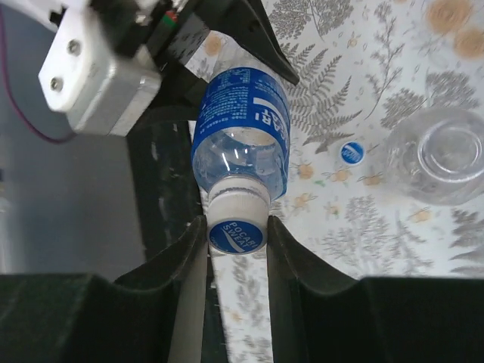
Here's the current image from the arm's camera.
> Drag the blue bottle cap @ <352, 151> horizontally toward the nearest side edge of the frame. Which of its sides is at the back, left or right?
left
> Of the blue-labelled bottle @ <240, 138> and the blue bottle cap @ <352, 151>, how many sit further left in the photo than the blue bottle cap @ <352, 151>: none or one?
one
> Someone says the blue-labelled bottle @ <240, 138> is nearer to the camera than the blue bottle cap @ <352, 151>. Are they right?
yes
